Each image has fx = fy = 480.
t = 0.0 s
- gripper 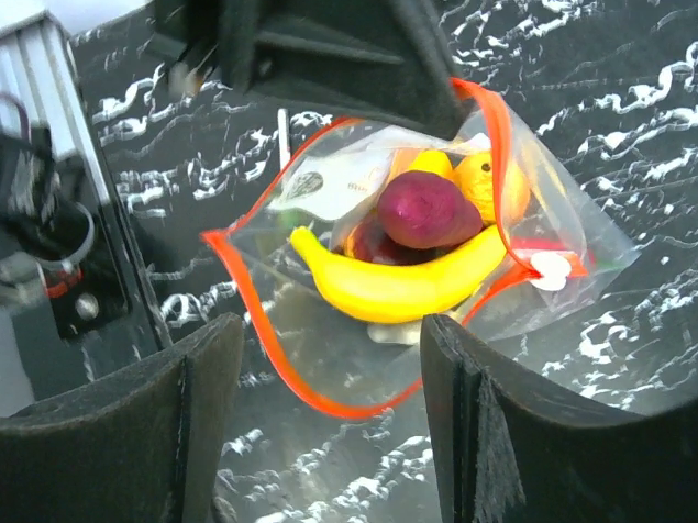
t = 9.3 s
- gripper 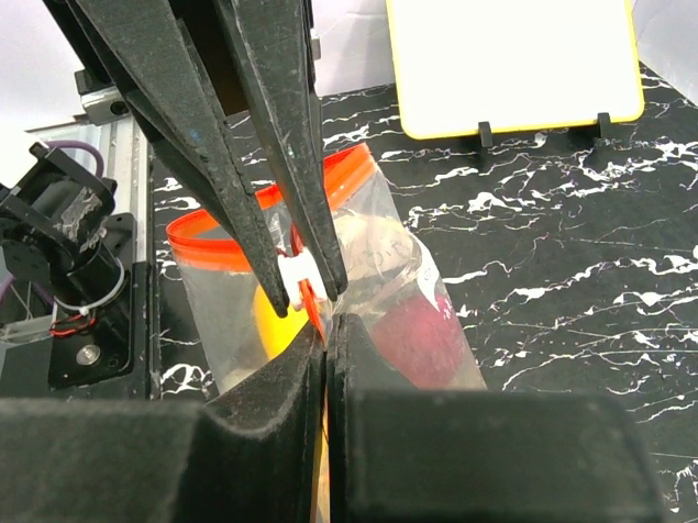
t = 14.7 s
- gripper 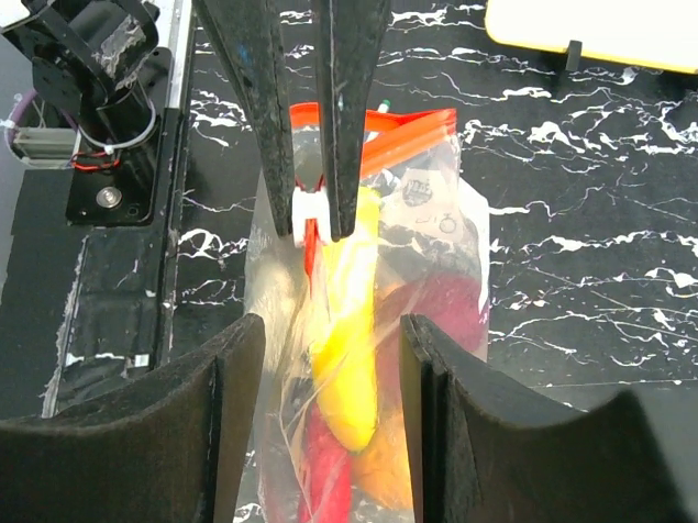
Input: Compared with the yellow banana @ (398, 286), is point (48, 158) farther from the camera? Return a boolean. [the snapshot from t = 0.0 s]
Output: True
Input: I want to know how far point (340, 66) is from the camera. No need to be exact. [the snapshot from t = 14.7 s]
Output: Approx. 10 centimeters.
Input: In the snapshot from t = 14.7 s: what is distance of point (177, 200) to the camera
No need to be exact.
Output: Approx. 42 centimeters.
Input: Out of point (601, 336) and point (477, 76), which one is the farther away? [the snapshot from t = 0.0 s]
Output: Point (477, 76).
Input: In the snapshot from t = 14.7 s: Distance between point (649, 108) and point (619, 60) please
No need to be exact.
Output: Approx. 6 centimeters.
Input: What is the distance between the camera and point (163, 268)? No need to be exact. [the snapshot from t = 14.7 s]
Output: Approx. 39 centimeters.
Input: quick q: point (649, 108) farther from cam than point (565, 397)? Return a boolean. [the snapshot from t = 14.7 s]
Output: True
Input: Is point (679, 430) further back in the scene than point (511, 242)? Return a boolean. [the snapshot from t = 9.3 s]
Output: False
